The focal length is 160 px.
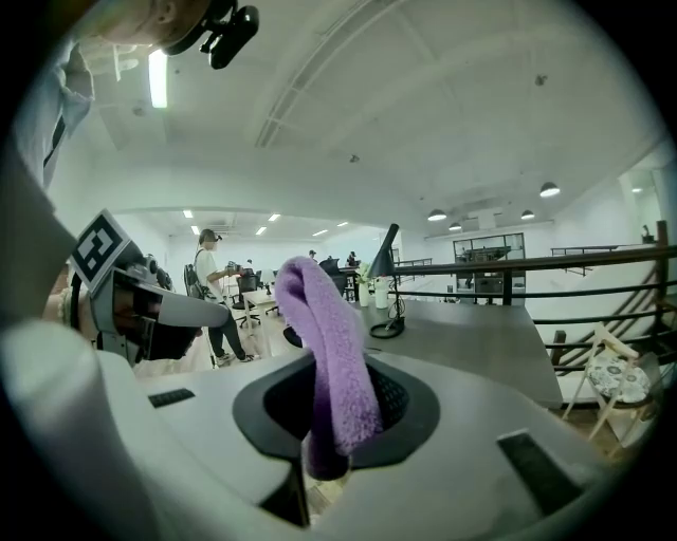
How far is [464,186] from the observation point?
3787 millimetres

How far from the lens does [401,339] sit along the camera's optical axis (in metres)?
0.62

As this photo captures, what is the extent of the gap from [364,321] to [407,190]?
15.231 ft

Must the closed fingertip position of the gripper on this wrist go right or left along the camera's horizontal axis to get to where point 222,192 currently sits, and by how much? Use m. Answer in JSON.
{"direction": "left", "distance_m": 1.878}

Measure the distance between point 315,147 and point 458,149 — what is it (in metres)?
3.19

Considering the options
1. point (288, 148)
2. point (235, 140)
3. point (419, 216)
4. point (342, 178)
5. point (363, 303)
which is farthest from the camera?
point (419, 216)

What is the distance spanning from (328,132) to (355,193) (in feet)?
5.15

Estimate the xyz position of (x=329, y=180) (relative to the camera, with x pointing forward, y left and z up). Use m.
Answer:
(3.261, 0.211, 1.922)

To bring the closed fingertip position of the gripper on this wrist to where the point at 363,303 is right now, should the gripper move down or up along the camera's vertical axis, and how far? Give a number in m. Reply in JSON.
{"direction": "down", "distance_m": 0.228}

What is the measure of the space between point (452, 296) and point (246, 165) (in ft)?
11.21

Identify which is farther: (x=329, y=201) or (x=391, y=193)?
(x=391, y=193)

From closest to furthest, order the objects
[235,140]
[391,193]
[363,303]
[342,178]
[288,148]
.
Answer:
1. [363,303]
2. [235,140]
3. [288,148]
4. [342,178]
5. [391,193]

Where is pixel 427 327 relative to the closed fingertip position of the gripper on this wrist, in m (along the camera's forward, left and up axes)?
(0.587, -0.440, -0.240)

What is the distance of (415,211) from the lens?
5.33 meters

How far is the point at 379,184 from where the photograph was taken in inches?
161.34

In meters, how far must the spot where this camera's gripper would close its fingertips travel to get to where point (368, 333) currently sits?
0.69

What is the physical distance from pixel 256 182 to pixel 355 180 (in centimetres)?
231.4

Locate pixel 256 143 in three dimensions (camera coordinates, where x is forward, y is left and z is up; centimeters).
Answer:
(221.7, 146.1, 220.0)

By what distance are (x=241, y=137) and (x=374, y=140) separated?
8.305ft

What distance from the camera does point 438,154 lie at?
287.7cm

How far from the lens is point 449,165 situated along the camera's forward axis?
3.15m

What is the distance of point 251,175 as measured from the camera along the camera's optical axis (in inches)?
92.91

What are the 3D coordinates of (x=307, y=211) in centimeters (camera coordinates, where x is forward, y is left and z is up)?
(310.6, 64.5, 112.4)

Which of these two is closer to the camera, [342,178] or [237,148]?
[237,148]

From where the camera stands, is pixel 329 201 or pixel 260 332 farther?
pixel 329 201

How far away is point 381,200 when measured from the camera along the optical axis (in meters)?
4.23

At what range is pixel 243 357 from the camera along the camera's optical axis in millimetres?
1620
